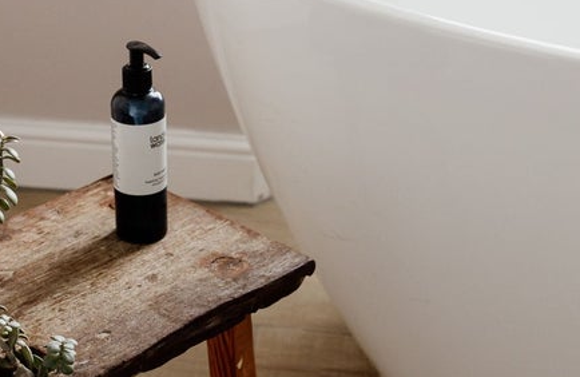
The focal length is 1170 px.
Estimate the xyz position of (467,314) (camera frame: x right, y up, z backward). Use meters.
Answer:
(0.21, -0.15, -1.41)

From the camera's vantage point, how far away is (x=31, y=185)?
2222 mm

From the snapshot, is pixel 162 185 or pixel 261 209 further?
pixel 261 209

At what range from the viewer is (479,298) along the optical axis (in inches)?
54.5

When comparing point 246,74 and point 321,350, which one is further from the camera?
point 321,350

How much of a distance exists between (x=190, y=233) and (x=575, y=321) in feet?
1.56

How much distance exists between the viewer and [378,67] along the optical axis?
1246 mm

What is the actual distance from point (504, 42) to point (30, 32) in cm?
116

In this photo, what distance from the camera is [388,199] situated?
1346mm

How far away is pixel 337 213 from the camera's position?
1.42 metres

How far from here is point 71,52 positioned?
6.95ft

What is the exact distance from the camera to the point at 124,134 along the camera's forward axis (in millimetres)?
1079

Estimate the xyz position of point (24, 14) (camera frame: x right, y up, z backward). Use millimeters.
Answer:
(-480, 316, -2090)

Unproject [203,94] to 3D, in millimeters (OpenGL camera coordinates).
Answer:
(-157, 172, -2130)

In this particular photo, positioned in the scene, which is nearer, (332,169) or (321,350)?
(332,169)

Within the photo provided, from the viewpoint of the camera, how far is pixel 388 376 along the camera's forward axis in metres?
1.65

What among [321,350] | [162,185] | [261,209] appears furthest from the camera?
[261,209]

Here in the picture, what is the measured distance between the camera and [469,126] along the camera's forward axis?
123 cm

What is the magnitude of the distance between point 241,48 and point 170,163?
0.81 m

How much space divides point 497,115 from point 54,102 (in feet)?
3.78

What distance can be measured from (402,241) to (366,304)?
0.17m

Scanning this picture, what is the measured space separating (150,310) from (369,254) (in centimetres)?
46

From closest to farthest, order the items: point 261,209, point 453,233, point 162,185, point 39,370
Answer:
point 39,370, point 162,185, point 453,233, point 261,209
